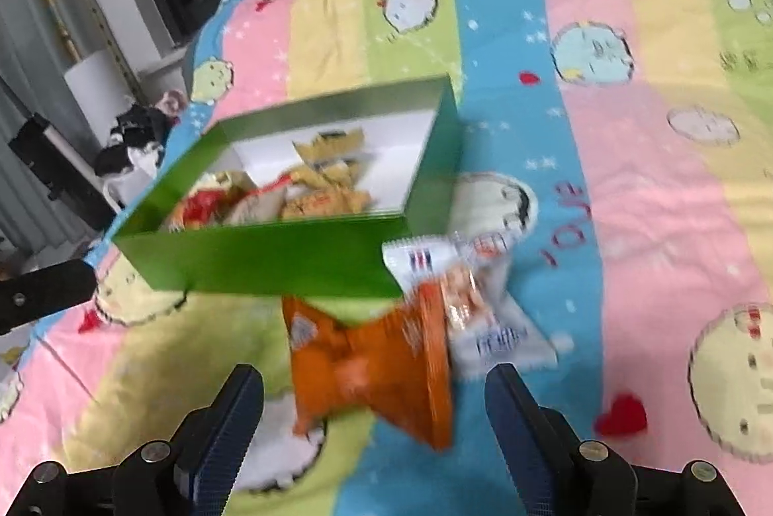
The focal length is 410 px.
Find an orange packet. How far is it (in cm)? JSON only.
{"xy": [388, 365], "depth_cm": 17.0}
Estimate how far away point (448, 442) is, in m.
0.179
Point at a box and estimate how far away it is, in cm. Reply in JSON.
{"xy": [333, 257], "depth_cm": 24.2}
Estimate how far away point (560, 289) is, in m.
0.222
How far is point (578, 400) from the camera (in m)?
0.175
